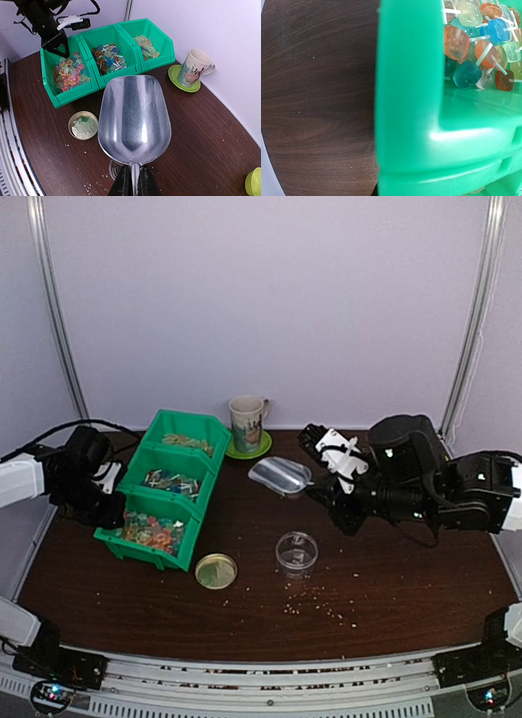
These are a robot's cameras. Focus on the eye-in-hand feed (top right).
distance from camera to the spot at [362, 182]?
189 millimeters

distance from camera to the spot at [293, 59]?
173 millimeters

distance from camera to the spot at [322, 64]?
177 millimeters

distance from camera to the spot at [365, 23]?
178 millimeters

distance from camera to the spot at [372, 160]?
188 millimeters

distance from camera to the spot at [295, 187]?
182 millimeters

